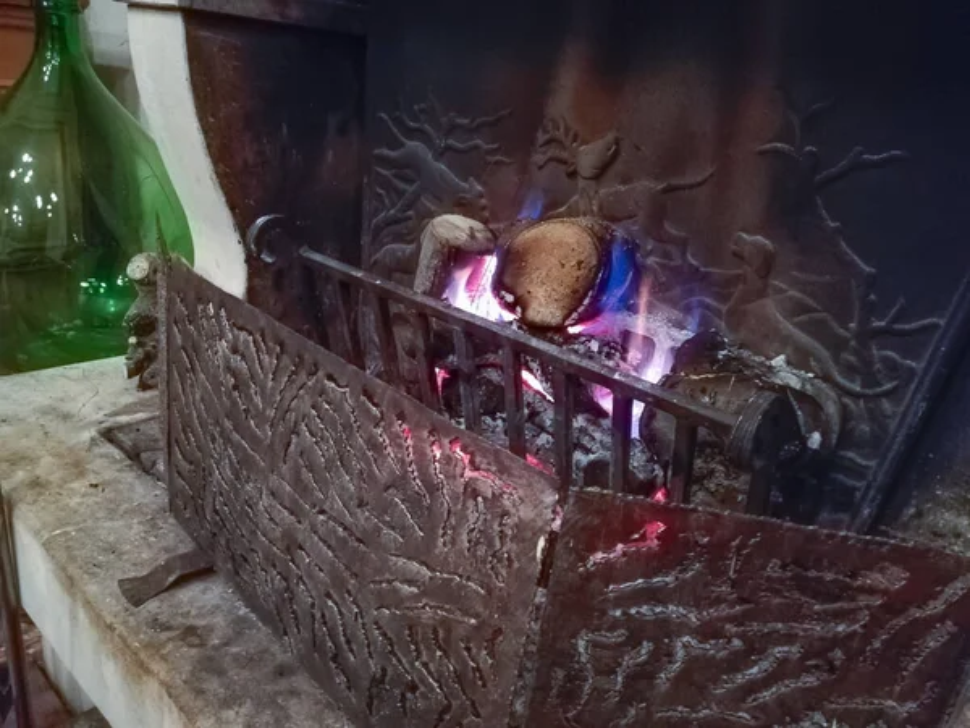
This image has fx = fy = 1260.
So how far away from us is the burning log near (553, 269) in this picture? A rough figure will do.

1293 mm

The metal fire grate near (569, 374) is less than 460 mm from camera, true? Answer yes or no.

No

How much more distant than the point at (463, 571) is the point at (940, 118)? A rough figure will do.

155 mm

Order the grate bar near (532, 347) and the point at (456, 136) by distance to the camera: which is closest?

The grate bar near (532, 347)

